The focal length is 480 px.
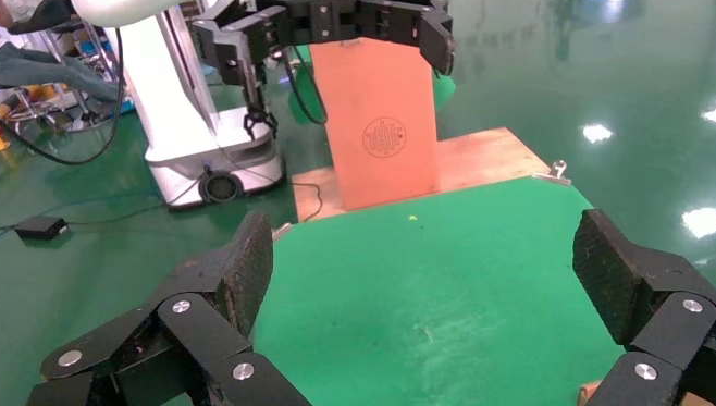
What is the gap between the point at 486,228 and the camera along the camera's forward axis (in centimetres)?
72.4

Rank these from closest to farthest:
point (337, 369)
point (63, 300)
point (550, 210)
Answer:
point (337, 369), point (550, 210), point (63, 300)

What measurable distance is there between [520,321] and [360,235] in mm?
277

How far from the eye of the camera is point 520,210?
2.477ft

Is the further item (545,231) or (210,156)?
(210,156)

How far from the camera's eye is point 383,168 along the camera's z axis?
142.3 centimetres

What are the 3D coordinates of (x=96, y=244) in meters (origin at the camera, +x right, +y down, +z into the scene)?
(-0.910, 0.145, 1.729)

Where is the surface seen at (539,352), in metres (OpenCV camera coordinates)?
(0.210, 0.173, 0.533)

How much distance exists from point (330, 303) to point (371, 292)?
0.057 metres

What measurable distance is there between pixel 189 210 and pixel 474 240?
4.602ft

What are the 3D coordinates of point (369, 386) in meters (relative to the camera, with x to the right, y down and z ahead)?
(0.014, 0.202, 0.520)

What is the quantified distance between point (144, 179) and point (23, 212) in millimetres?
450

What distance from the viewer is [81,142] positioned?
95.47 inches

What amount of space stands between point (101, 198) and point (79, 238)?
0.867 feet

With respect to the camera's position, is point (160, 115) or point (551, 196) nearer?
point (551, 196)

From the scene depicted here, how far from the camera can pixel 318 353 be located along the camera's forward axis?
0.565 metres

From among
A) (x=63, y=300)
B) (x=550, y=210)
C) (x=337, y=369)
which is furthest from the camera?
(x=63, y=300)

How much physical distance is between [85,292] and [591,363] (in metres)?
1.500

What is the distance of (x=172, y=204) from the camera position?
185.2 cm

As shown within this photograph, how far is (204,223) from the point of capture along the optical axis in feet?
5.808

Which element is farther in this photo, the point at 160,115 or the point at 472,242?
the point at 160,115

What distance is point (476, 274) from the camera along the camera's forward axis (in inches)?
25.32

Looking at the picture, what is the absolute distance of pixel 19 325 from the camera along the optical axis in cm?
144.3
